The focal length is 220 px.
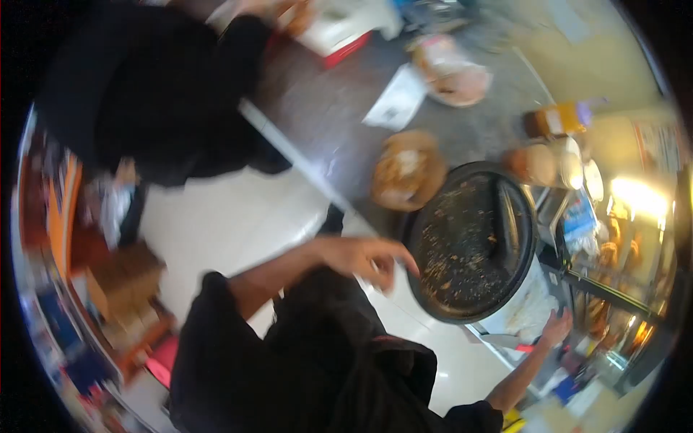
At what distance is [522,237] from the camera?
451mm

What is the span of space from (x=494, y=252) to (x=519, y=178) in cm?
18.7

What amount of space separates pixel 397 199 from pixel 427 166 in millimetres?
90

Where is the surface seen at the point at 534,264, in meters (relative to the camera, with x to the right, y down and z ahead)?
(0.609, 0.152, 0.548)

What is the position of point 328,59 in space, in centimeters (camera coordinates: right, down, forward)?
(-5.5, -35.7, 40.2)

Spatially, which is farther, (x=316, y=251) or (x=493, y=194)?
(x=493, y=194)

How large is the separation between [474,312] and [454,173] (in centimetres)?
34.4

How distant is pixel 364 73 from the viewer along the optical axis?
0.420 meters

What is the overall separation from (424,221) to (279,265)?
273 millimetres

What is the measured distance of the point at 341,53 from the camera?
39.8 cm

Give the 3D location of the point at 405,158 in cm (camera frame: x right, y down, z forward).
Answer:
(10.0, -11.6, 40.1)

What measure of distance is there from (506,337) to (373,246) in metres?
0.724

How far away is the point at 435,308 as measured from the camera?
0.439 metres

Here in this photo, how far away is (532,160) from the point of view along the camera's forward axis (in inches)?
14.17

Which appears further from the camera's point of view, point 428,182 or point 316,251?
point 428,182

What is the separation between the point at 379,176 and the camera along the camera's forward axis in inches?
15.97

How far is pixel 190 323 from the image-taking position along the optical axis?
0.232 metres

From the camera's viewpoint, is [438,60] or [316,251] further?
[438,60]

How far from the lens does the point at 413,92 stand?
411 millimetres

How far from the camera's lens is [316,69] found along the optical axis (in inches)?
15.98

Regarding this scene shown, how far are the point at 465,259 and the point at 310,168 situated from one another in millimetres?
397
